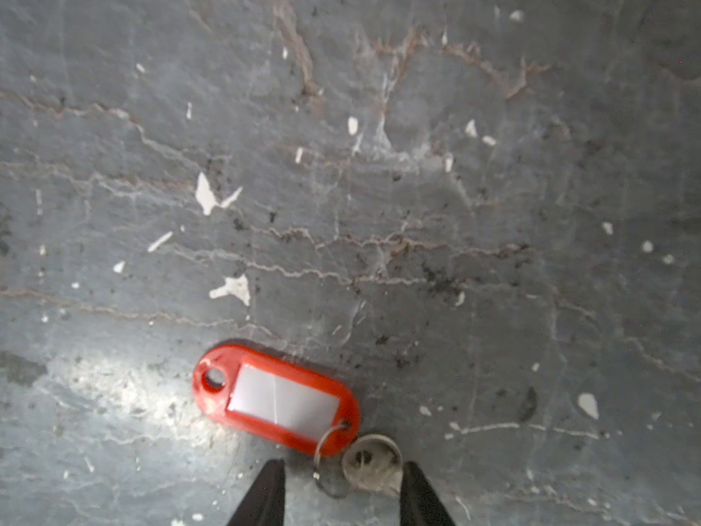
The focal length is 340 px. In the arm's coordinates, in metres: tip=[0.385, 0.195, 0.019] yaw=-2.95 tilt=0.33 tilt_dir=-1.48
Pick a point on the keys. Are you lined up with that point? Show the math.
Keys: at (278, 394)
Where the gripper would land: (337, 458)
Error right in the image ≈ -0.016 m
Error up in the image ≈ 0.020 m
Image right, in the arm's axes = (cos(yaw), sin(yaw)) = (cos(-2.95), sin(-2.95)) = (-0.982, -0.190)
Image up, in the arm's axes = (-sin(yaw), cos(yaw)) = (0.190, -0.982)
Move = error right * image right + error up * image up = -0.016 * (-0.982, -0.190) + 0.020 * (0.190, -0.982) = (0.020, -0.017) m
New position = tip + move = (0.385, 0.195) + (0.020, -0.017) = (0.405, 0.178) m
Distance to move = sqrt(0.020^2 + (-0.017)^2) = 0.026 m
Lined up (within 0.02 m)? 0.026 >= 0.02, so no
